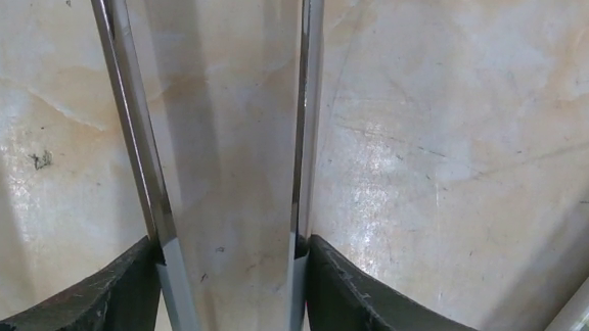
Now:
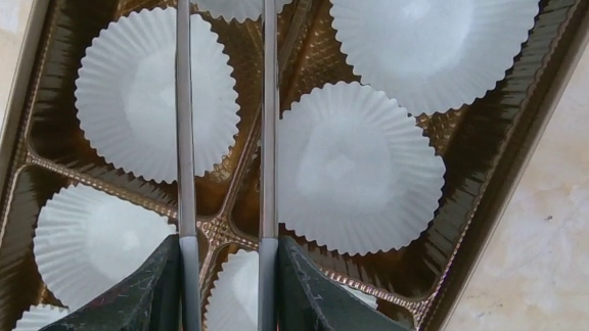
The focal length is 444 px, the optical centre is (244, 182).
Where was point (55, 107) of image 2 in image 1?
out of view
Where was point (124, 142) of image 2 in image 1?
out of view
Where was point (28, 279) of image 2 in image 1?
out of view
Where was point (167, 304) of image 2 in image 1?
on the gripper
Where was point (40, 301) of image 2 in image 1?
out of view
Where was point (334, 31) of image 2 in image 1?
out of view
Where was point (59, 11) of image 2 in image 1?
out of view
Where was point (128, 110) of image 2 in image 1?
out of view
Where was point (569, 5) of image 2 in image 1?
out of view
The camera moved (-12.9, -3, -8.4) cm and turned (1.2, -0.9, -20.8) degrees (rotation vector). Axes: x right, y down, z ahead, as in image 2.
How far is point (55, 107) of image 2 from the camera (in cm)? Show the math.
Match in image 1: out of view, so can't triangulate
Depth by eye: about 20.1 cm
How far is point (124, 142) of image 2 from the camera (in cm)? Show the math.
Match in image 1: out of view, so can't triangulate
Depth by eye: about 21.3 cm
